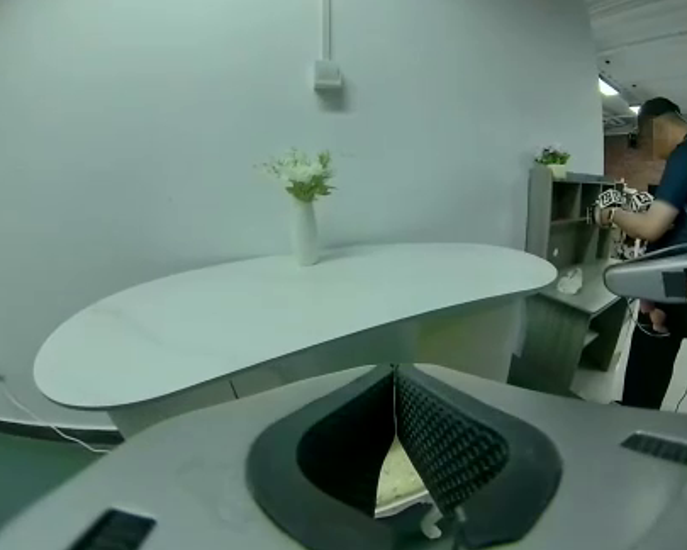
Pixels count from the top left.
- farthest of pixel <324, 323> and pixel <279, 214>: pixel <279, 214>
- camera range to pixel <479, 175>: 93 cm
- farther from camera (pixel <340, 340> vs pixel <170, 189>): pixel <170, 189>
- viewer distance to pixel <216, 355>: 34 cm
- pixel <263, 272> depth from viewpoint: 69 cm
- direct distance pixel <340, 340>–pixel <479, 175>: 95 cm
